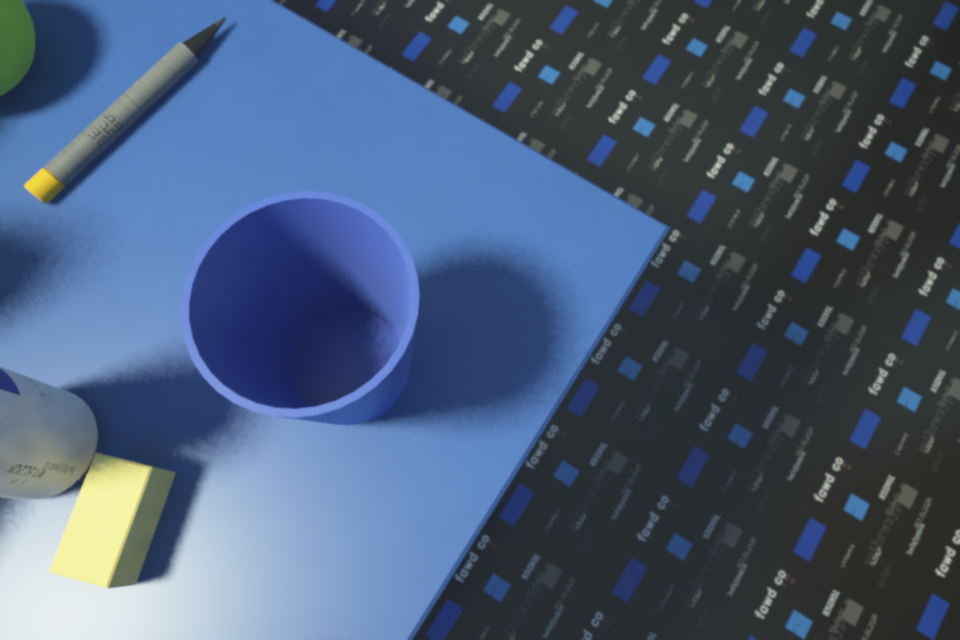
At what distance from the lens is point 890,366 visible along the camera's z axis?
3.787 ft

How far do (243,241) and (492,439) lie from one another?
15.0cm

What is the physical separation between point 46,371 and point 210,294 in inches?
5.75

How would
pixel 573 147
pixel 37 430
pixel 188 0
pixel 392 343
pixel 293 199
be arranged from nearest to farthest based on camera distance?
pixel 293 199, pixel 37 430, pixel 392 343, pixel 188 0, pixel 573 147

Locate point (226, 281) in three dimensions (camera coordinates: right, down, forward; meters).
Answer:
(-0.101, -0.015, 0.294)

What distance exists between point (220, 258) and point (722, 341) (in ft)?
3.304

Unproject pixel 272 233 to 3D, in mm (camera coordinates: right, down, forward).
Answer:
(-84, -35, 298)

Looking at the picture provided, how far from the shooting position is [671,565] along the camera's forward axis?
1.070m

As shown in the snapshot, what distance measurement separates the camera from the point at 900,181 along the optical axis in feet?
4.089

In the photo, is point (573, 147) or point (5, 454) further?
point (573, 147)

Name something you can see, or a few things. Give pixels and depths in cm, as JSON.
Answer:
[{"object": "block", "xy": [112, 522], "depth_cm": 32.2}]

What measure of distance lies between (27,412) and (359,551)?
0.502ft

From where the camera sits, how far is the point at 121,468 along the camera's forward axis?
329mm

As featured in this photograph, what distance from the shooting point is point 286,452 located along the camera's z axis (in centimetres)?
35.8

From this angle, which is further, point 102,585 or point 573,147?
point 573,147

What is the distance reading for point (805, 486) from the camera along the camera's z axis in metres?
1.102

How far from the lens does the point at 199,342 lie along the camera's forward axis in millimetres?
271

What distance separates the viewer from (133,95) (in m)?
0.401
